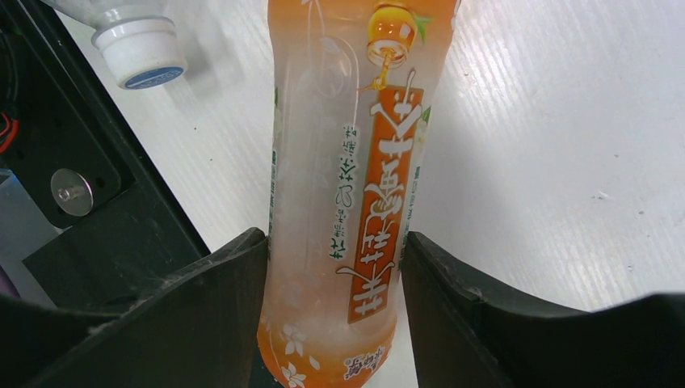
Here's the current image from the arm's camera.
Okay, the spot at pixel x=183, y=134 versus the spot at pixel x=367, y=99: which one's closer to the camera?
the spot at pixel x=367, y=99
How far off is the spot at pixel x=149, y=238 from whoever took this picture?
approx. 8.5 in
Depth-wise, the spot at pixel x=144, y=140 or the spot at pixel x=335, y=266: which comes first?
the spot at pixel x=335, y=266
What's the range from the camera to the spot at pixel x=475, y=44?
approx. 5.9 in
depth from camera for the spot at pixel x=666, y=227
approx. 6.0 in
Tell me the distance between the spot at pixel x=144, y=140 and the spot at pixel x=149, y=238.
approx. 2.4 in
